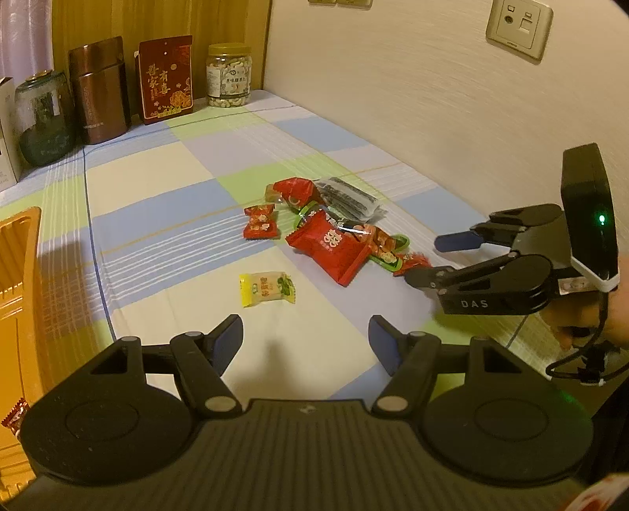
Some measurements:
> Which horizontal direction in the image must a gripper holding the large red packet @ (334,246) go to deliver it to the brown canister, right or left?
left
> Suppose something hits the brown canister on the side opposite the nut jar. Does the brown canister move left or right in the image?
right
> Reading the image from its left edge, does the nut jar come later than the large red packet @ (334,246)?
no
